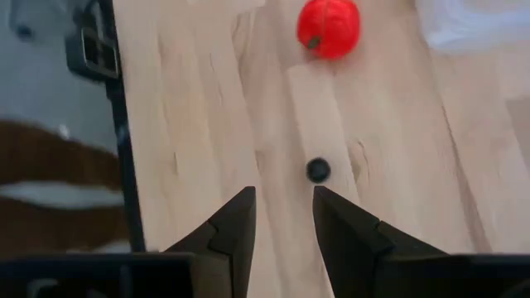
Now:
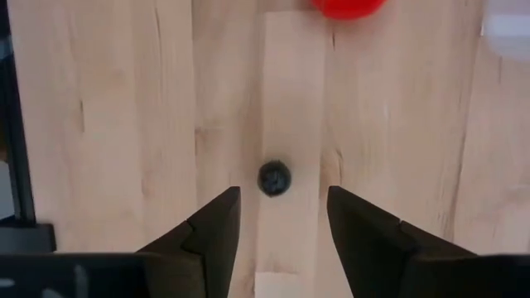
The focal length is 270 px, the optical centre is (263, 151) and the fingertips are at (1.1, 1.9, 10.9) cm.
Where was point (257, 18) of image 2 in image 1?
[283, 74]
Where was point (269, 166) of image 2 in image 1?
[313, 162]
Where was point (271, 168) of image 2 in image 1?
[314, 162]
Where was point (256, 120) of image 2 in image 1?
[296, 134]
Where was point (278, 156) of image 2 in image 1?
[318, 154]
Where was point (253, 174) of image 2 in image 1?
[302, 170]
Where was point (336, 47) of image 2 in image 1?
[338, 79]
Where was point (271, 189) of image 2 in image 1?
[317, 177]
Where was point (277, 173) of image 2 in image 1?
[319, 165]
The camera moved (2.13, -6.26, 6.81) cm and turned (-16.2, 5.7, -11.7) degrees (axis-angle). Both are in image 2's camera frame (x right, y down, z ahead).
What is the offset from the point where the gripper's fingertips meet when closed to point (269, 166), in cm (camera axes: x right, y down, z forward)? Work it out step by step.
Same point in image 1: (313, 162)
Lens distortion: small
With the camera's turn undone = (313, 162) rotated by (16.2, -5.7, 11.7) degrees = (291, 93)
Shift in y = 93 − 166 = -73 px
Pixels from centre = 93 − 151 = -58 px
Depth = (focal length × move down − pixels from centre × move ahead) ÷ shift = (270 × (-6.26) − (-58) × 6.81) ÷ (-73) = (-1690.2 − (-394.98)) ÷ (-73) = -1295.22 ÷ (-73) = 17.7 cm
Right of the camera = (x − centre x) × depth ÷ focal length = (269 − 263) × 17.7 ÷ 270 = 0.4 cm
Down from the camera = (y − centre y) × depth ÷ focal length = (166 − 151) × 17.7 ÷ 270 = 1.0 cm
From the fingertips = (right, down, depth) − fingertips = (0.4, 1.0, 17.7) − (1.1, 1.9, 10.9) = (-0.7, -0.9, 6.8) cm
Between the fingers? no
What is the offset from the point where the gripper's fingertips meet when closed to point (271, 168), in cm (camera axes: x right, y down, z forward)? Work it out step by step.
Same point in image 1: (314, 162)
Lens distortion: small
With the camera's turn undone = (314, 162) rotated by (16.2, -5.7, 11.7) degrees = (292, 93)
Shift in y = 93 − 168 = -75 px
Pixels from centre = 93 − 151 = -58 px
Depth = (focal length × move down − pixels from centre × move ahead) ÷ shift = (270 × (-6.26) − (-58) × 6.81) ÷ (-75) = (-1690.2 − (-394.98)) ÷ (-75) = -1295.22 ÷ (-75) = 17.3 cm
Right of the camera = (x − centre x) × depth ÷ focal length = (271 − 263) × 17.3 ÷ 270 = 0.5 cm
Down from the camera = (y − centre y) × depth ÷ focal length = (168 − 151) × 17.3 ÷ 270 = 1.1 cm
From the fingertips = (right, down, depth) − fingertips = (0.5, 1.1, 17.3) − (1.1, 1.9, 10.9) = (-0.6, -0.8, 6.4) cm
Between the fingers? no
